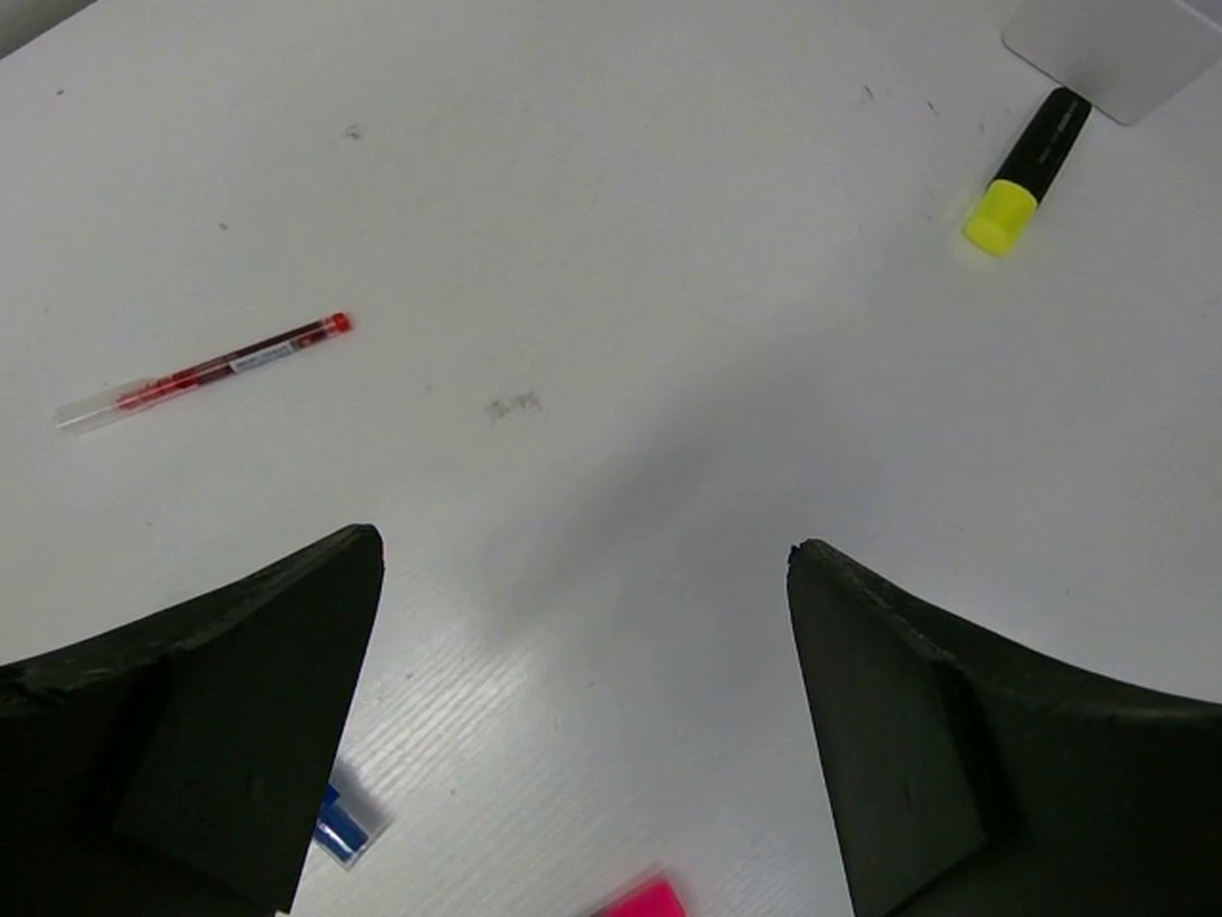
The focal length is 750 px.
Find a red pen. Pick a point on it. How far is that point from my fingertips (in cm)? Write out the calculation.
Where the fingertips would meet: at (580, 549), depth ≈ 14.9 cm
Red pen: at (104, 409), depth ≈ 35.7 cm
Forward = object depth - fingertip depth = 35.7 - 14.9 = 20.8 cm
Right of the fingertips ≈ -23.8 cm
Down from the fingertips ≈ -4.3 cm
Straight-line distance = √(forward² + right² + down²) = √(20.8² + (-23.8)² + (-4.3)²) = 31.9 cm
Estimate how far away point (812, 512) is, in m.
0.369
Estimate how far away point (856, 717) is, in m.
0.107
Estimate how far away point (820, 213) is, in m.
0.395
